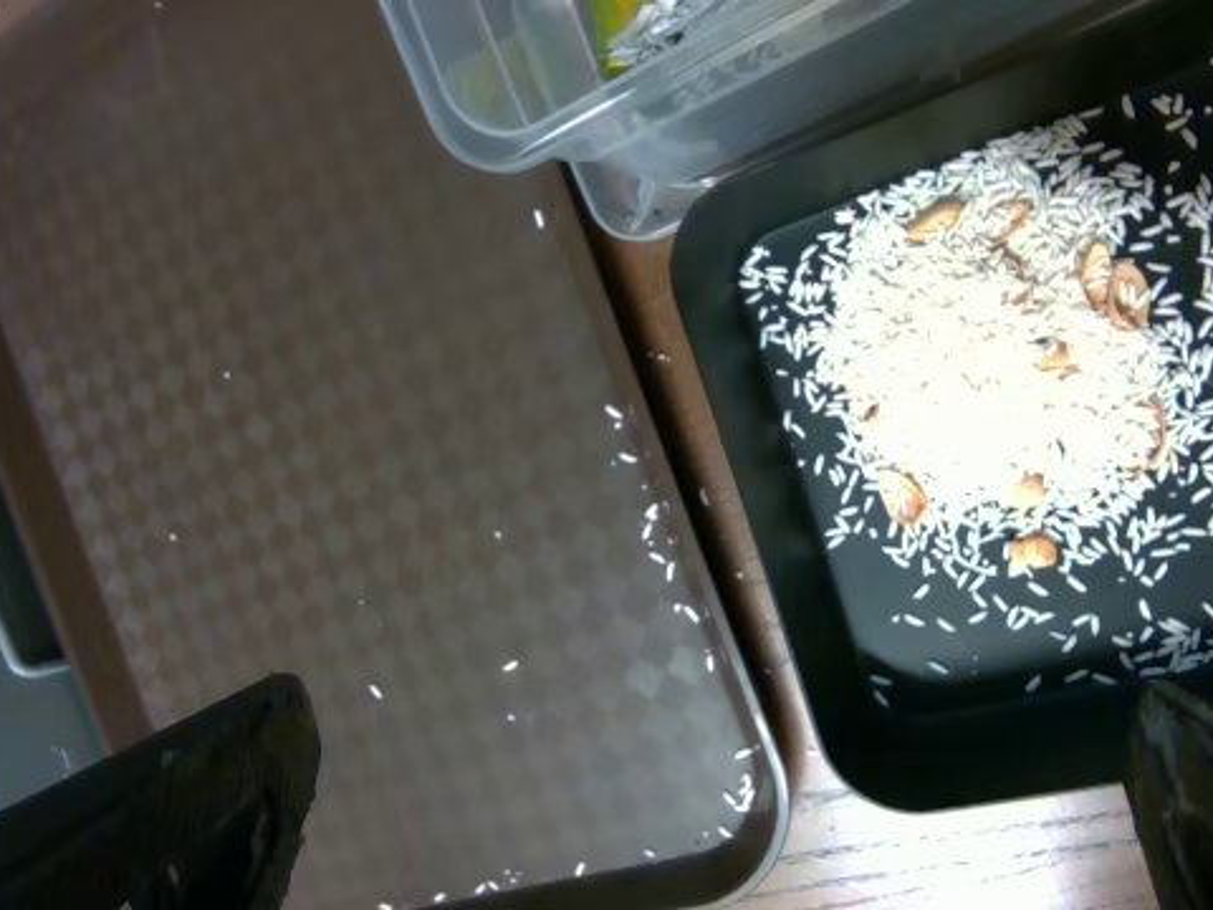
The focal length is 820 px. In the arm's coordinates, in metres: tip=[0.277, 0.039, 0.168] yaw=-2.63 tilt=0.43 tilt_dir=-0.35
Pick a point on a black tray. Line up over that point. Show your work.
Black tray: at (966, 744)
Going straight down, the gripper lands at: (871, 507)
Gap right in the image: about 0.033 m
Gap up in the image: about -0.072 m
Image right, in the arm's axes = (cos(yaw), sin(yaw)) = (cos(-2.63), sin(-2.63)) = (-0.872, -0.490)
Image up, in the arm's axes = (-sin(yaw), cos(yaw)) = (0.490, -0.872)
Move = gap right * image right + gap up * image up = 0.033 * (-0.872, -0.490) + (-0.072) * (0.490, -0.872) = (-0.064, 0.047) m
New position = tip + move = (0.277, 0.039) + (-0.064, 0.047) = (0.213, 0.086) m
Distance to move = sqrt((-0.064)^2 + 0.047^2) = 0.079 m
Lined up already (within 0.02 m)? 0.079 >= 0.02, so no
